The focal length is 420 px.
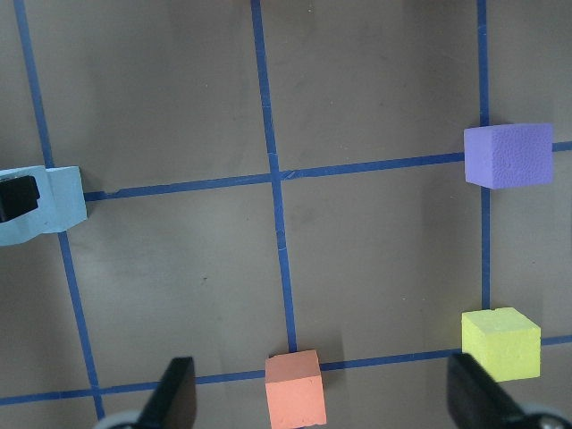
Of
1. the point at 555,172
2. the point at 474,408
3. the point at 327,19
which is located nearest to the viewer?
the point at 474,408

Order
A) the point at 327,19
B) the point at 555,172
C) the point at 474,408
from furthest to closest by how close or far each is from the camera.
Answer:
1. the point at 555,172
2. the point at 327,19
3. the point at 474,408

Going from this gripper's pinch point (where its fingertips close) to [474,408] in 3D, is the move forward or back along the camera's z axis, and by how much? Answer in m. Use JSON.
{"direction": "back", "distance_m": 0.036}

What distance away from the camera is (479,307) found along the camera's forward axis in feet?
1.643

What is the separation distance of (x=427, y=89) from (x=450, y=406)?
1.248ft

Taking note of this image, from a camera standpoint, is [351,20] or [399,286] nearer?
[351,20]

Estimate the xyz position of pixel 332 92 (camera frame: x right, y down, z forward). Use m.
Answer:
(0.049, -0.132, 0.450)

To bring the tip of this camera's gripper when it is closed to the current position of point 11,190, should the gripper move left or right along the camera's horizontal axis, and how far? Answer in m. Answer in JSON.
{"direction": "left", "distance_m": 0.219}

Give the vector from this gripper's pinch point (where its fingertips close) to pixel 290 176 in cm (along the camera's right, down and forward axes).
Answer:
(-0.9, -10.0, 30.6)

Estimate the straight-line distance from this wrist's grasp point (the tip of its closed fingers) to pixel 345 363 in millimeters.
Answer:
376

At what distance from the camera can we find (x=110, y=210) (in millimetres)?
468

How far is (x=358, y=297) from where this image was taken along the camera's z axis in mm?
494

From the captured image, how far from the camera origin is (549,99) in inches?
17.99

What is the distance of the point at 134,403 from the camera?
51.2 centimetres

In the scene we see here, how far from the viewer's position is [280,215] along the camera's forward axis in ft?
1.554

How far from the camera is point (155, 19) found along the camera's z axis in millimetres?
432

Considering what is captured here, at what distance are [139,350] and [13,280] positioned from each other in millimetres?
166

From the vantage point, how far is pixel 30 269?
47.8 centimetres

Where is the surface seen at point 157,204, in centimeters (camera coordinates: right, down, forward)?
(-14.6, -1.2, 46.8)

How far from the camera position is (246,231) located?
476mm

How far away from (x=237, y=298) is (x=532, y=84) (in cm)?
40.9

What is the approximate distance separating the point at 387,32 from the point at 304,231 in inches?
9.16

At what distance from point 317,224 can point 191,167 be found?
155 millimetres

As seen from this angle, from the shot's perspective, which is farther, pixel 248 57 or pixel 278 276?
pixel 278 276

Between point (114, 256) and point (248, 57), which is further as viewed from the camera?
point (114, 256)

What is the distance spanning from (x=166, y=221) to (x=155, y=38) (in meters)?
0.195

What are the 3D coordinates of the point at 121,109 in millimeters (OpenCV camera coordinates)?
(-179, -113, 448)
